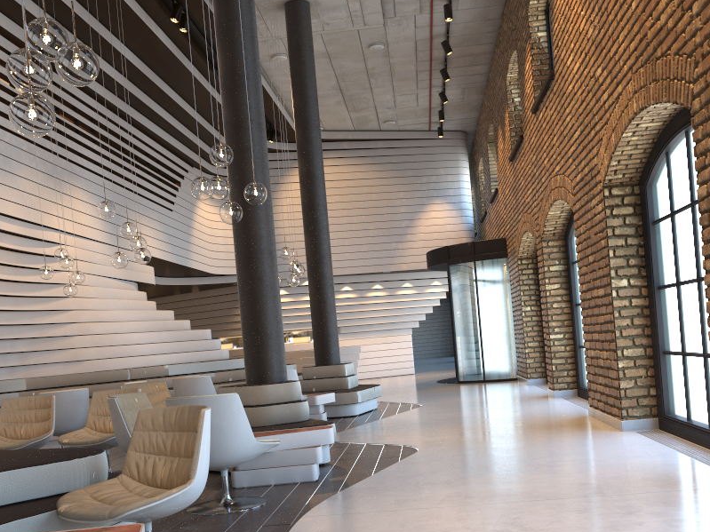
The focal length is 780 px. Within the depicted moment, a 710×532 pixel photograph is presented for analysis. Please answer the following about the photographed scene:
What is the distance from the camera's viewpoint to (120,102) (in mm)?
13550

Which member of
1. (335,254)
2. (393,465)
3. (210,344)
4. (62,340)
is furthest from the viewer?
(335,254)

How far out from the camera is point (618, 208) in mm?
7065

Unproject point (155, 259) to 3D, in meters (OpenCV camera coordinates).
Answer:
(-3.78, -0.10, 15.02)

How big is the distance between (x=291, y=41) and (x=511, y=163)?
14.2 feet

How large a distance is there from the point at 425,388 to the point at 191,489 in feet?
38.3

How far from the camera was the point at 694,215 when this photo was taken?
19.2ft

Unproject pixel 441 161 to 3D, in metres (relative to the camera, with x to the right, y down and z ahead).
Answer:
(2.18, -2.63, 20.15)

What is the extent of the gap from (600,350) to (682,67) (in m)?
3.48

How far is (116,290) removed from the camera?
1231cm

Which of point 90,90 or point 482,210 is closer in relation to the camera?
point 90,90

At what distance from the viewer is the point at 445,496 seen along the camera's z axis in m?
4.73

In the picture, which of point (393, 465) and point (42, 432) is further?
point (42, 432)

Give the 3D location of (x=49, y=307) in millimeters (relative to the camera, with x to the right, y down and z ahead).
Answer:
(-4169, 578, 10794)

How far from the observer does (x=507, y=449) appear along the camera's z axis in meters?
6.40

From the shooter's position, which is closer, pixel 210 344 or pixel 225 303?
pixel 210 344

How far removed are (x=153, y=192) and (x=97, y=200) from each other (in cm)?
281

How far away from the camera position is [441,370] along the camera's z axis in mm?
21810

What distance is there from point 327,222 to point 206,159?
7.38m

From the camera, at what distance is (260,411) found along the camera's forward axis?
21.7 ft

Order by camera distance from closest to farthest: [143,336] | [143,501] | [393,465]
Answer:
1. [143,501]
2. [393,465]
3. [143,336]

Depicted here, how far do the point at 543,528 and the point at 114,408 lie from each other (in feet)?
11.1

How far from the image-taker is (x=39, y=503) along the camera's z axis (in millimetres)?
3675
